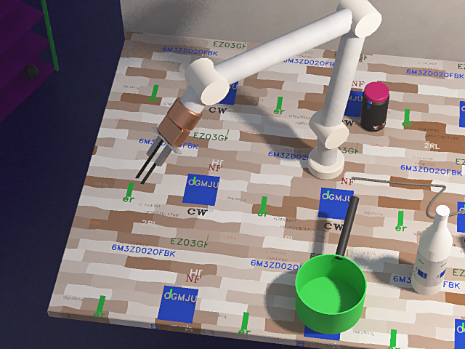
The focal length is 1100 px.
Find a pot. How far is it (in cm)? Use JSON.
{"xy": [331, 286], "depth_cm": 272.6}
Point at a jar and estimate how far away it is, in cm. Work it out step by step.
Location: (374, 106)
Opposite edges: (370, 131), (378, 81)
Size in the image = √((378 - 370)² + (131 - 81)²) = 51 px
Actual size ≈ 14.3 cm
Distance = focal length × actual size / size in the image = 1100 × 14.3 / 51 = 308.4 cm
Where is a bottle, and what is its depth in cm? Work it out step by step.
Location: (432, 254)
Opposite edges: (418, 246), (449, 253)
Size in the image = √((449 - 418)² + (253 - 246)²) = 32 px
Actual size ≈ 7.4 cm
Distance = focal length × actual size / size in the image = 1100 × 7.4 / 32 = 254.4 cm
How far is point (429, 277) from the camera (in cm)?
264.7
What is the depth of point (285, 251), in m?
2.799
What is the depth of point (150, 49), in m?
3.252
